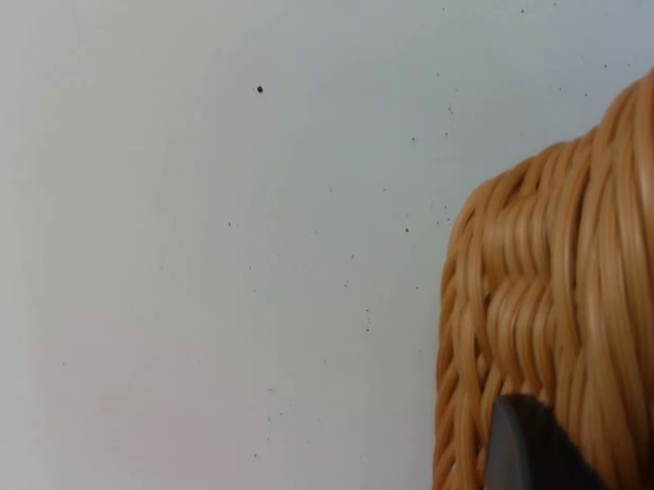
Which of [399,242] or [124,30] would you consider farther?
[399,242]

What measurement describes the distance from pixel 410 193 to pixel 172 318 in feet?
0.369

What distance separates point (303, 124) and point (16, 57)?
10.0 cm

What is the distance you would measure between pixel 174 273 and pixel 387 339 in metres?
0.092

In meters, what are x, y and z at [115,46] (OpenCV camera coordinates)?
(-0.071, -0.066, 0.216)

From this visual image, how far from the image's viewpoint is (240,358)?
230 millimetres

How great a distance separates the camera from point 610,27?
1.112 ft

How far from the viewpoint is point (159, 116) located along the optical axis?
22.2 centimetres

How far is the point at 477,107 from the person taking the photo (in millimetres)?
292

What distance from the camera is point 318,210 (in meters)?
0.249

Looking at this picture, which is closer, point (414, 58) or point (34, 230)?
point (34, 230)

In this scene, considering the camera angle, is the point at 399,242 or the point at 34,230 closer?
the point at 34,230

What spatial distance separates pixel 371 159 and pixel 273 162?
0.144 feet

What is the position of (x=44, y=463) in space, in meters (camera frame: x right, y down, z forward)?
(-0.087, 0.068, 0.198)

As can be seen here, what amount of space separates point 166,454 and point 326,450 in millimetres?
62

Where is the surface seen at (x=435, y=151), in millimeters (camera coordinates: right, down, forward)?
(47, -41, 279)

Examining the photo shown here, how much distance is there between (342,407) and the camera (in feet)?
0.818

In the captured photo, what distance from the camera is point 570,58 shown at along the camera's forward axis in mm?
323

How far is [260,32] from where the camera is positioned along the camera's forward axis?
9.53 inches

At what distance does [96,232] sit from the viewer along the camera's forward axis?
210 millimetres
